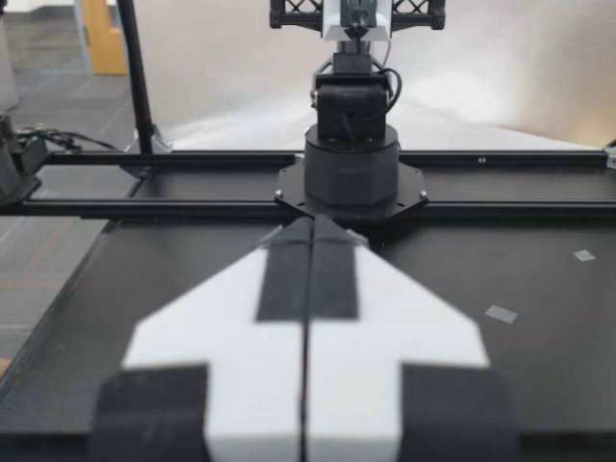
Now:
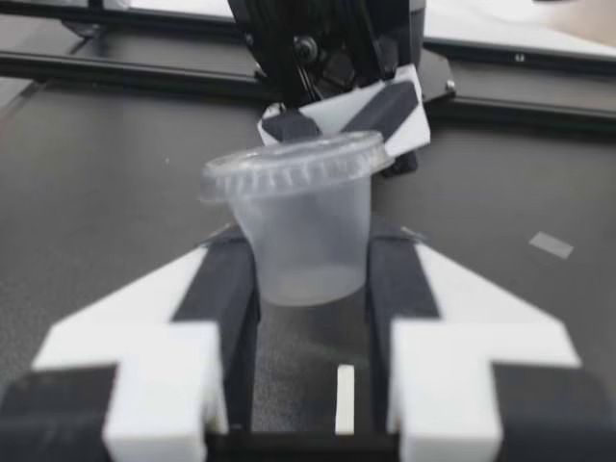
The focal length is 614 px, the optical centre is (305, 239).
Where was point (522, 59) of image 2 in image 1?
[483, 161]
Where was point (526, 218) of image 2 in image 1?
[482, 294]
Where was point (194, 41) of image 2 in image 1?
[225, 174]
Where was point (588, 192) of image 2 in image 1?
[531, 269]
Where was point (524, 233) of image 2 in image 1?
[480, 306]
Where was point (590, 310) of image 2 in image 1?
[526, 359]
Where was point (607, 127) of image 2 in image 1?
[551, 213]
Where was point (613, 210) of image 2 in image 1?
[549, 282]
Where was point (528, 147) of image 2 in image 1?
[487, 237]
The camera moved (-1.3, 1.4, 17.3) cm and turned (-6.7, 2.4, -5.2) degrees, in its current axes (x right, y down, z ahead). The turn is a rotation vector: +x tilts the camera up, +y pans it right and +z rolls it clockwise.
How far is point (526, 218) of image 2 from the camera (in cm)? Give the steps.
Match in image 1: (482, 294)
Lens distortion: small
Corrected for the turn = (482, 294) rotated by (6.7, -2.4, 5.2) degrees = (451, 236)
Shift in x = 451 - 526 = -75 px
Pixels from centre = 451 - 305 = 146 px
Depth = (focal length · move right - pixels from centre · move ahead) / shift = (614 · (-1.3) - 146 · 17.3) / (-75) = (-798.2 - 2525.8) / (-75) = -3324 / (-75) = 44.3 cm
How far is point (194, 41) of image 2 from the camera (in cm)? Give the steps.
Match in image 1: (225, 174)
Lens distortion: small
Corrected for the turn = (225, 174) rotated by (6.7, -2.4, 5.2) degrees = (207, 91)
Shift in y = 91 - 41 = 50 px
Pixels from centre = 91 - 239 = -148 px
Depth = (focal length · move down - pixels from centre · move ahead) / shift = (614 · 1.4 - (-148) · 17.3) / 50 = (859.6 - (-2560.4)) / 50 = 3420 / 50 = 68.4 cm
